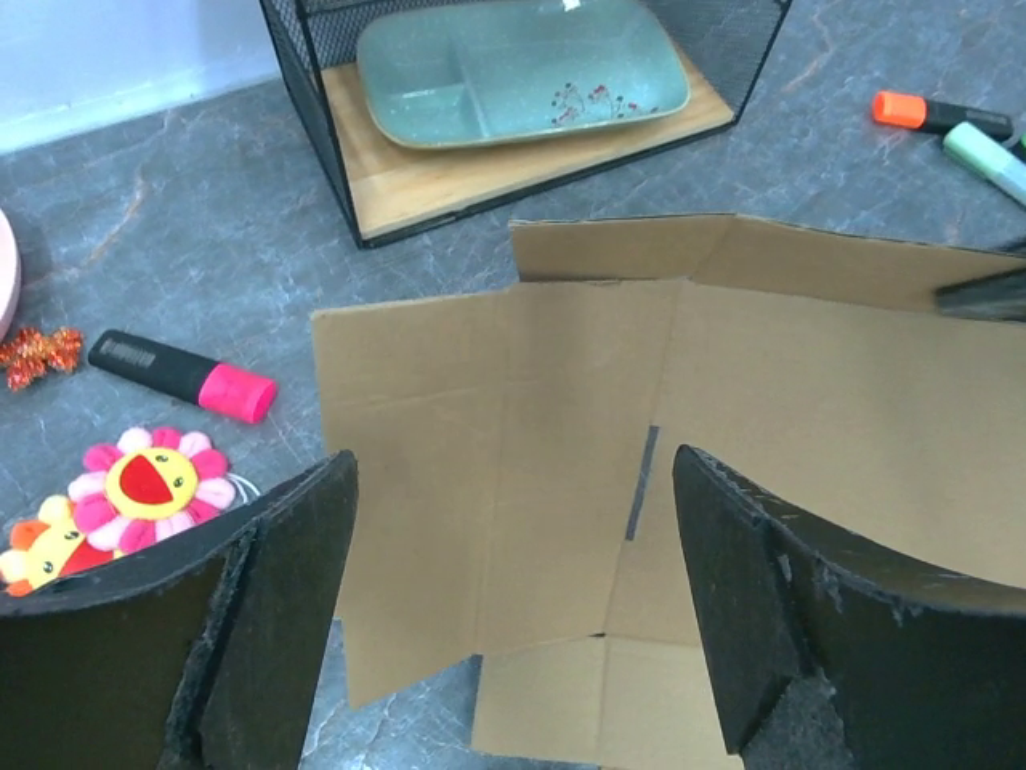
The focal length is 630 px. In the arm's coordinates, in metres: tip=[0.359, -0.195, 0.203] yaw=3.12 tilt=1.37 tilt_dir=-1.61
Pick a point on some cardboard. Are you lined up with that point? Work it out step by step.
Cardboard: pixel (781, 348)
Where the gripper would land, going straight down: (502, 577)
Error right in the picture ≈ 0.096 m
Error up in the picture ≈ 0.061 m
Picture right, in the arm's axes = (cos(yaw), sin(yaw)) = (cos(3.12), sin(3.12)) = (-1.000, 0.022)
Picture up, in the arm's axes = (-sin(yaw), cos(yaw)) = (-0.022, -1.000)
Move = error right × picture right + error up × picture up = 0.096 × (-1.000, 0.022) + 0.061 × (-0.022, -1.000) = (-0.097, -0.059) m
Target = tip + move = (0.359, -0.195) + (-0.097, -0.059) = (0.262, -0.254) m
Length of the move = √((-0.097)² + (-0.059)²) = 0.114 m
Lined up (within 0.02 m)? 0.114 ≥ 0.02, so no
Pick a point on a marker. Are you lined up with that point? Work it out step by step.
Marker: pixel (230, 392)
Where the gripper would land, going straight down: (502, 577)
Error right in the picture ≈ -0.147 m
Error up in the picture ≈ 0.104 m
Picture right, in the arm's axes = (cos(yaw), sin(yaw)) = (cos(3.12), sin(3.12)) = (-1.000, 0.022)
Picture up, in the arm's axes = (-sin(yaw), cos(yaw)) = (-0.022, -1.000)
Move = error right × picture right + error up × picture up = -0.147 × (-1.000, 0.022) + 0.104 × (-0.022, -1.000) = (0.145, -0.107) m
Target = tip + move = (0.359, -0.195) + (0.145, -0.107) = (0.504, -0.302) m
Length of the move = √(0.145² + (-0.107)²) = 0.180 m
Lined up (within 0.02 m)? 0.180 ≥ 0.02, so no
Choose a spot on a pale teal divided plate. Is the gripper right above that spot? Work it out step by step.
Pale teal divided plate: pixel (492, 71)
Where the gripper would land, going straight down: (502, 577)
Error right in the picture ≈ -0.010 m
Error up in the picture ≈ 0.351 m
Picture right, in the arm's axes = (cos(yaw), sin(yaw)) = (cos(3.12), sin(3.12)) = (-1.000, 0.022)
Picture up, in the arm's axes = (-sin(yaw), cos(yaw)) = (-0.022, -1.000)
Move = error right × picture right + error up × picture up = -0.010 × (-1.000, 0.022) + 0.351 × (-0.022, -1.000) = (0.002, -0.351) m
Target = tip + move = (0.359, -0.195) + (0.002, -0.351) = (0.361, -0.546) m
Length of the move = √(0.002² + (-0.351)²) = 0.351 m
Lined up (within 0.02 m)? 0.351 ≥ 0.02, so no
